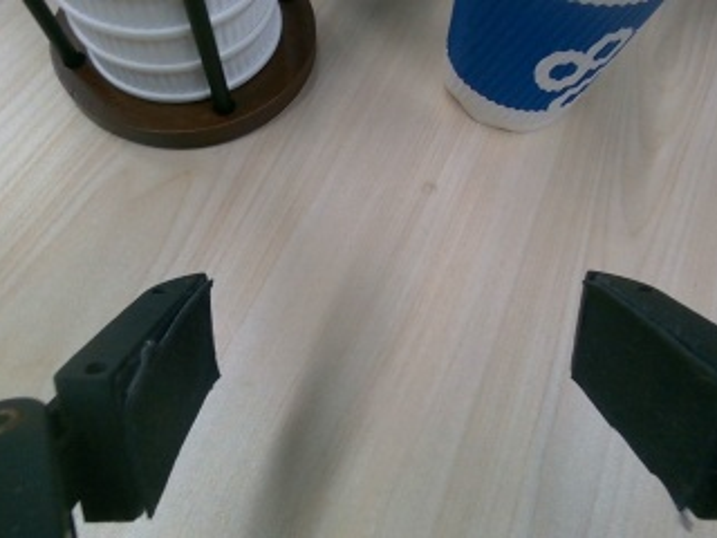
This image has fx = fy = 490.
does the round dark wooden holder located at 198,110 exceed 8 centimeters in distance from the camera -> yes
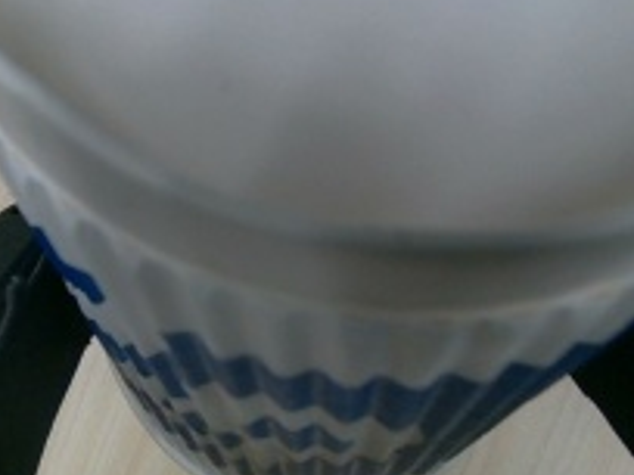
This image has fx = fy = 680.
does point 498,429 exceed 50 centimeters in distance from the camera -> no
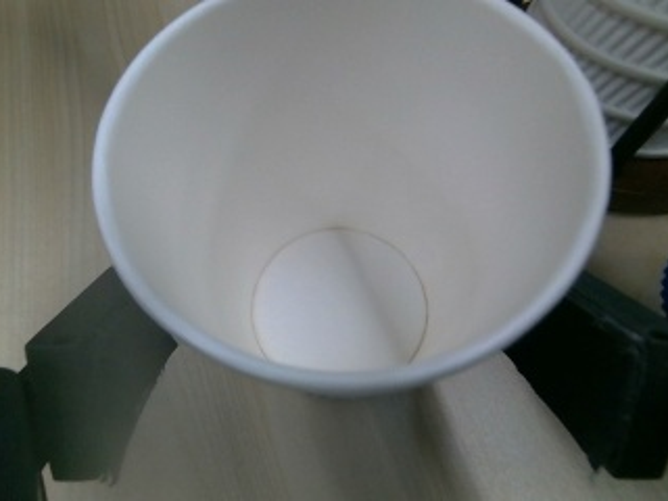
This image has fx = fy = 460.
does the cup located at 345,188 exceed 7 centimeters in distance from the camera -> yes
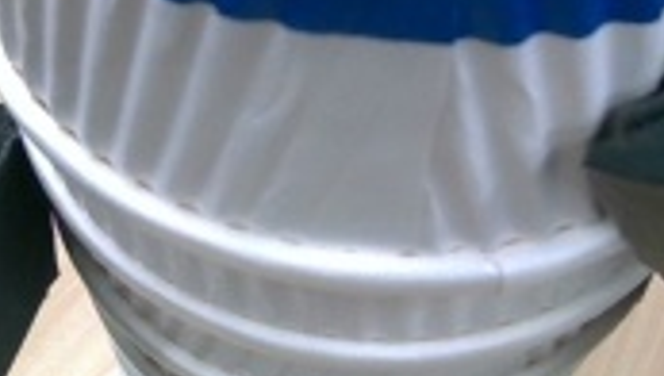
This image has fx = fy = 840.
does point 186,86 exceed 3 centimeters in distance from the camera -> yes
